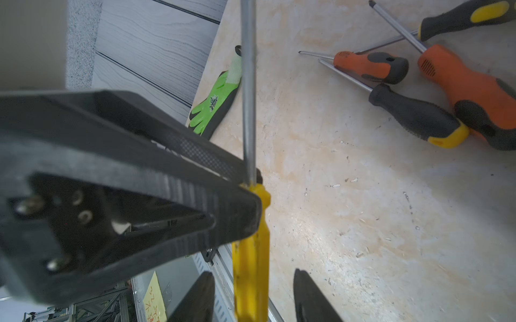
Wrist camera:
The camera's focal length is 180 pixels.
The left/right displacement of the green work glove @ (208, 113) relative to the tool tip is 10.9 cm left.
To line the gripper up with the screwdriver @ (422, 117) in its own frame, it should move 15.0 cm right and 5.5 cm up.
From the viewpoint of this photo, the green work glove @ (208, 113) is 41.8 cm away.
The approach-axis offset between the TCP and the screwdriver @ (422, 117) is 10.4 cm.
